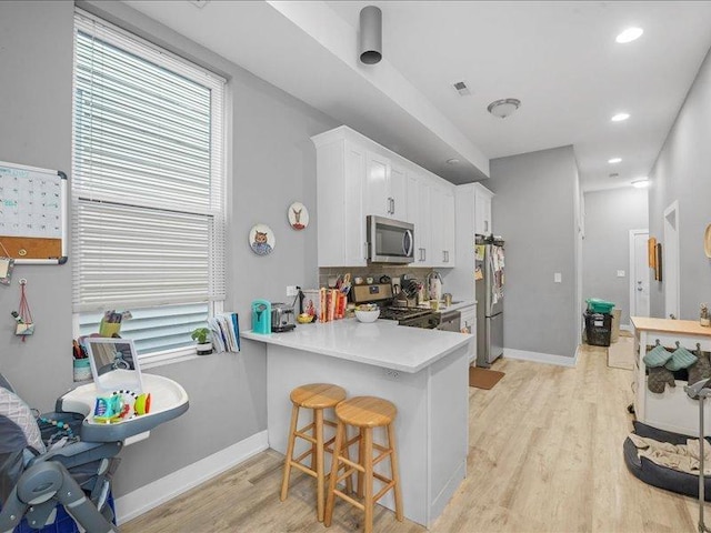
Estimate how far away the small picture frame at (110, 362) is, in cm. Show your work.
Opposite edges: (109, 337), (109, 394)
Physical size ≈ 25.1 cm
Size in pixels = 394 - 337 = 57 px
Focal length ≈ 350 px
Distance from the camera = focal length × physical size / size in pixels = 350 × 25.1 / 57 = 154.1 cm
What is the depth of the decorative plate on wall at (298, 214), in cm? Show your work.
Opposite edges: (298, 201), (298, 230)
Physical size ≈ 23.6 cm
Size in pixels = 230 - 201 = 29 px
Distance from the camera = focal length × physical size / size in pixels = 350 × 23.6 / 29 = 284.8 cm
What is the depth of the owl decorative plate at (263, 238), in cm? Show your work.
Opposite edges: (262, 224), (262, 256)
Physical size ≈ 23.6 cm
Size in pixels = 256 - 224 = 32 px
Distance from the camera = focal length × physical size / size in pixels = 350 × 23.6 / 32 = 258.1 cm
